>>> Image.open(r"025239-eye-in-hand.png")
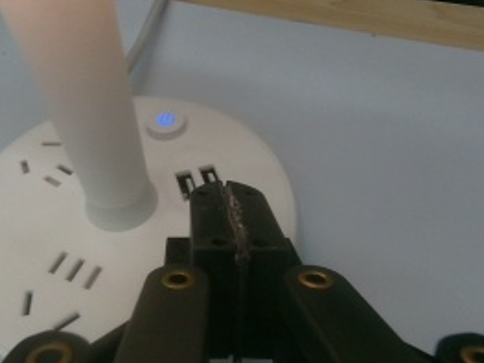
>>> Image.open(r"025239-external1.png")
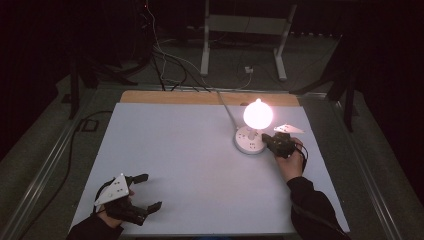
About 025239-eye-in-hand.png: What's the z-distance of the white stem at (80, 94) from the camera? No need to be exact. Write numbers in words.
three inches

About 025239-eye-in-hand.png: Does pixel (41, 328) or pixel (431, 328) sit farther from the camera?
pixel (431, 328)

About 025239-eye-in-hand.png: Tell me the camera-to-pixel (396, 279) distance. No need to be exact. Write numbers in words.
six inches

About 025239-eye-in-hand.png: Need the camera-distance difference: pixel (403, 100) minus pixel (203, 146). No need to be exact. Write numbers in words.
three inches

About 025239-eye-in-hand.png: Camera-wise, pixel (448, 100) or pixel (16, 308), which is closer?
pixel (16, 308)

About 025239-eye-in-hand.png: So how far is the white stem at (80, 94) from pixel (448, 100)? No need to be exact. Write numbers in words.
seven inches

